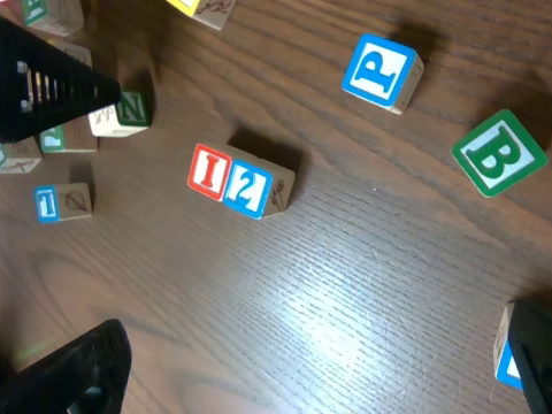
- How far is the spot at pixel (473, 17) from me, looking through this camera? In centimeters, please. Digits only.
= 18.1
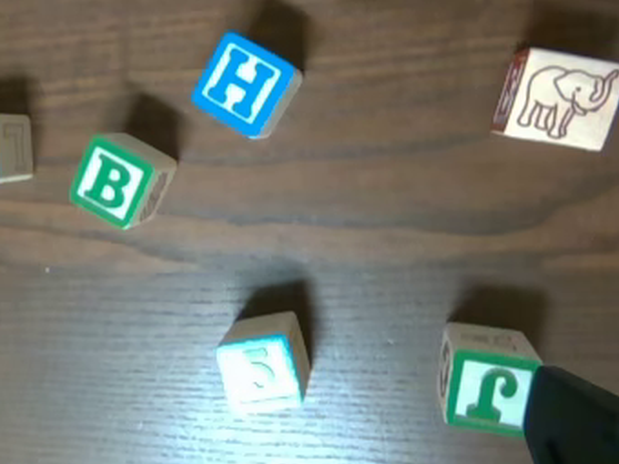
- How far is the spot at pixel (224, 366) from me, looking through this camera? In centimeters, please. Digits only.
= 23.7
